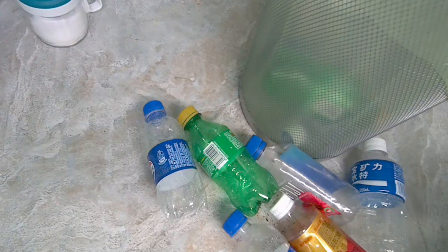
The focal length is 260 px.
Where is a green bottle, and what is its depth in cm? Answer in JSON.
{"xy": [246, 181], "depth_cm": 31.8}
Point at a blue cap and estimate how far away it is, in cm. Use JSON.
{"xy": [236, 221], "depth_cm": 31.2}
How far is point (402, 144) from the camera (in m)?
0.441
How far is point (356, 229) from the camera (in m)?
0.371
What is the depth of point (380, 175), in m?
0.341
